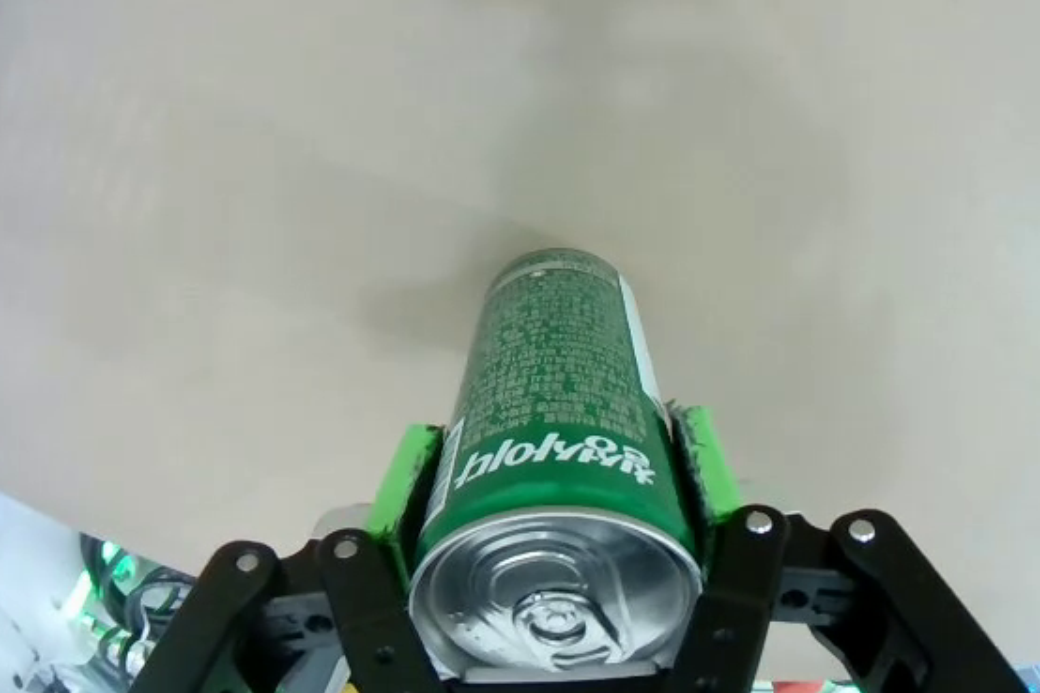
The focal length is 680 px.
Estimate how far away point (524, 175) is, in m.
0.215
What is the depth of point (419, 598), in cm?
9.4
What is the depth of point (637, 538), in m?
0.093
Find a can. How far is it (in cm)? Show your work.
Location: (560, 425)
Opposite edges: (439, 465), (673, 454)
Span in pixels = √((673 - 439)² + (465 - 454)²) = 234 px
Real span ≈ 4.2 cm
Depth = focal length · real span / span in pixels = 680 · 4.2 / 234 = 12.2 cm
